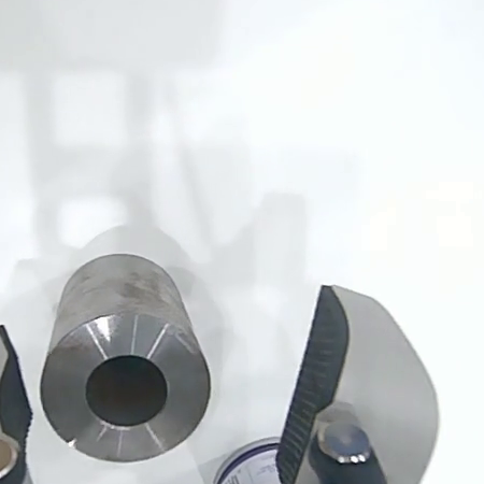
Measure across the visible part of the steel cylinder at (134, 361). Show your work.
Physical size: about 3.6 cm
Edges: (50, 341), (210, 379)
Size in the image = sqrt((210 - 50)^2 + (379 - 341)^2) = 164 px
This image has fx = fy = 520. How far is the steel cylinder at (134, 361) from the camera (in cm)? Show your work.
Distance = focal length * physical size / size in the image = 520 * 3.6 / 164 = 11.4 cm
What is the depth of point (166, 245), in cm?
15.6
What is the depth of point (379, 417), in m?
0.09
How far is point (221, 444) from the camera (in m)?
0.18
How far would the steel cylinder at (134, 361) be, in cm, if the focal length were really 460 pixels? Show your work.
Distance = focal length * physical size / size in the image = 460 * 3.6 / 164 = 10.1 cm
